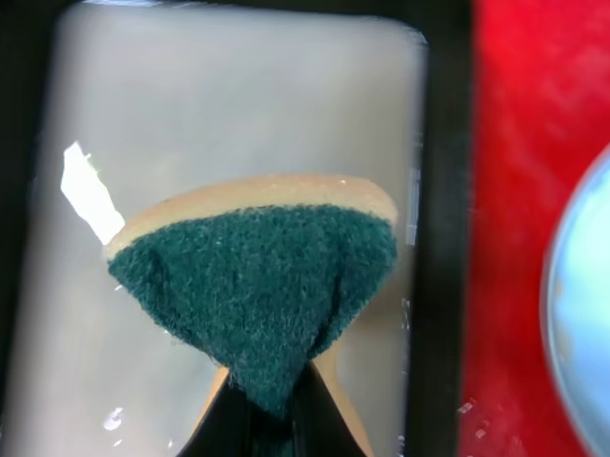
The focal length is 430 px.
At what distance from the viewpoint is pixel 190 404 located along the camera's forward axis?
0.18m

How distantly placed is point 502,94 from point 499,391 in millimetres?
132

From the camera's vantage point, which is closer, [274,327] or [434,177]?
[274,327]

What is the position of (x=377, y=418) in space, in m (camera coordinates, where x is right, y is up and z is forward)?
(0.030, -0.081, 0.183)

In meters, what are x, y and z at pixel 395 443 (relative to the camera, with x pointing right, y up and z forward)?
(0.038, -0.091, 0.183)

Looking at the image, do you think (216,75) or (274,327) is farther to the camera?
(216,75)

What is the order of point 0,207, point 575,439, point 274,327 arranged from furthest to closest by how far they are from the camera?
1. point 575,439
2. point 0,207
3. point 274,327

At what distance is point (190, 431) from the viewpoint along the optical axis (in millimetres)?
179

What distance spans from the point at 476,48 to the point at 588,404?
0.537 feet

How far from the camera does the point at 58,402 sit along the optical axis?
0.581ft

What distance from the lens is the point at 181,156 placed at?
18.9 centimetres

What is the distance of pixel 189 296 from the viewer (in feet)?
0.27

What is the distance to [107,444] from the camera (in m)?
0.18

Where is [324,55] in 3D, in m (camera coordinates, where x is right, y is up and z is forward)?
(0.009, 0.079, 0.196)

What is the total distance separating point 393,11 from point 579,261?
0.14 m

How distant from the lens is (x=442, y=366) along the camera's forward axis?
17.1 cm

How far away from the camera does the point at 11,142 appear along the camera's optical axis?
0.17 m

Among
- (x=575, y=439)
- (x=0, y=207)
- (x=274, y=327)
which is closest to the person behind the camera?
(x=274, y=327)

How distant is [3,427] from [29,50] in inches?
6.47

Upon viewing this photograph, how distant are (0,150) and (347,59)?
0.503 ft

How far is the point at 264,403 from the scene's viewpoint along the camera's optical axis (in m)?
0.08

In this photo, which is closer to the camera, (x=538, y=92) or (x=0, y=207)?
(x=0, y=207)

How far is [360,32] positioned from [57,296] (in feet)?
0.59
